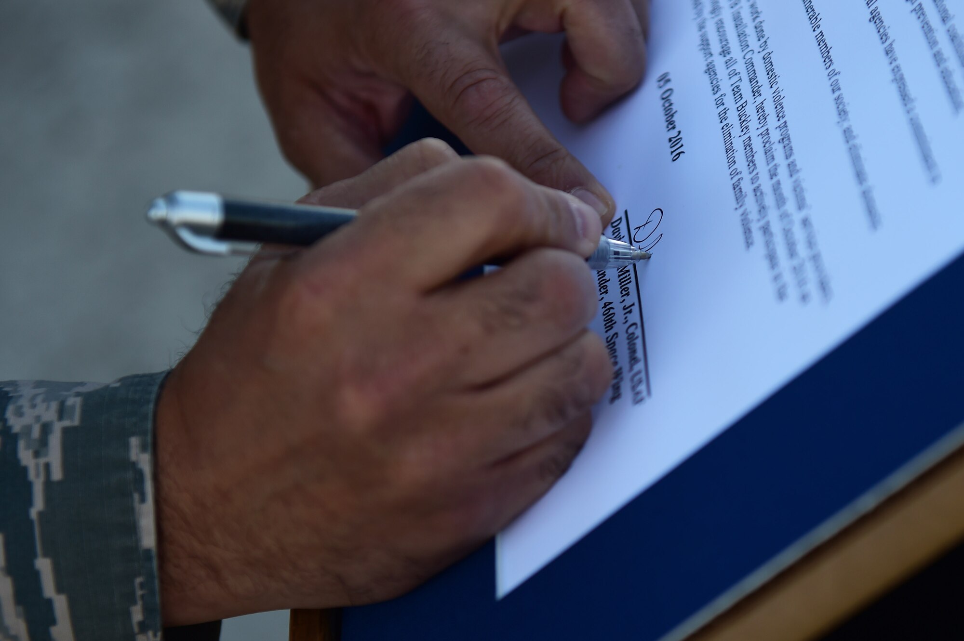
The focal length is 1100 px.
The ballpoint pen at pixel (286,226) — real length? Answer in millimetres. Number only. 137
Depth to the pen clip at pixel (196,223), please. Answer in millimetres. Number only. 289
